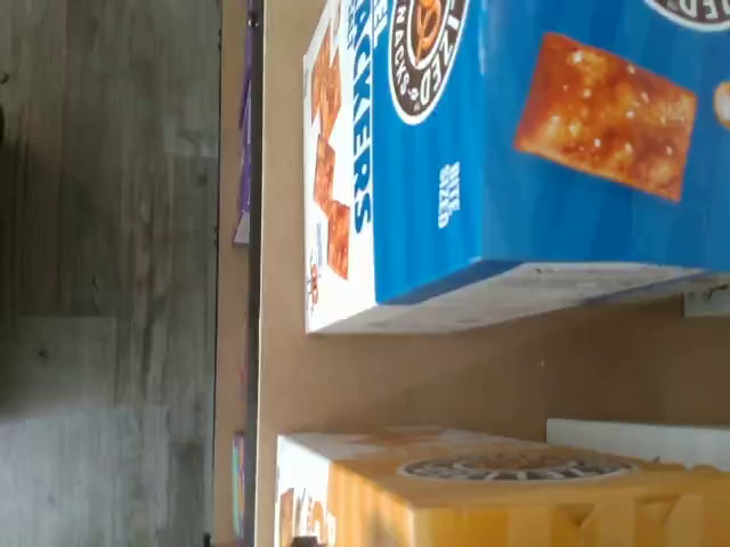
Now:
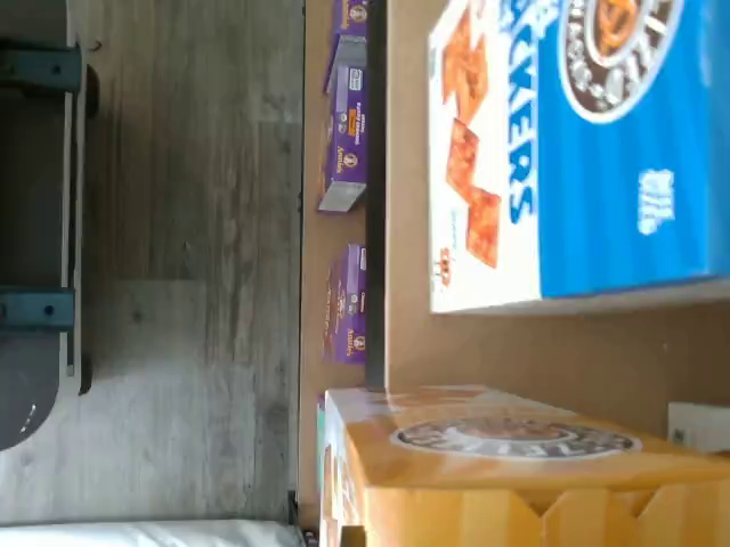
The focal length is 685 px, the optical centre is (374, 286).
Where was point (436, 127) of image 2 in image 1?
[308, 145]
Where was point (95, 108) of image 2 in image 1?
[1, 141]
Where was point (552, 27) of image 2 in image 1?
[383, 35]
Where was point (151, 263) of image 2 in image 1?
[57, 299]
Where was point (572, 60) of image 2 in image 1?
[397, 67]
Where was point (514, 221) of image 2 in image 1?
[358, 230]
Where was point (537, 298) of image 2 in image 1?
[374, 304]
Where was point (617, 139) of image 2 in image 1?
[426, 139]
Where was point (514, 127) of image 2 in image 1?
[358, 137]
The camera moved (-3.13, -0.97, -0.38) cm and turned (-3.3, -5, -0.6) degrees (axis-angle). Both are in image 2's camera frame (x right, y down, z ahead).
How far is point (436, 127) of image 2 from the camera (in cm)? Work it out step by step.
In image 1: (308, 145)
Lens distortion: small
Without the rotation = (308, 145) rotated by (3.3, 5, 0.6) degrees = (369, 104)
Parallax in x = 369 − 436 = -67 px
Pixels from centre = 369 − 374 = -5 px
Depth = (focal length × move right − pixels from centre × move ahead) ÷ parallax = (685 × (-3.13) − (-5) × (-0.38)) ÷ (-67) = (-2144.05 − 1.9) ÷ (-67) = -2145.95 ÷ (-67) = 32.0 cm
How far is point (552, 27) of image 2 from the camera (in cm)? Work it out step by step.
In image 1: (383, 35)
Lens distortion: small
Without the rotation = (383, 35) rotated by (3.3, 5, 0.6) degrees = (447, -12)
Parallax in x = 447 − 552 = -105 px
Pixels from centre = 447 − 374 = 73 px
Depth = (focal length × move right − pixels from centre × move ahead) ÷ parallax = (685 × (-3.13) − 73 × (-0.38)) ÷ (-105) = (-2144.05 − (-27.74)) ÷ (-105) = -2116.31 ÷ (-105) = 20.2 cm
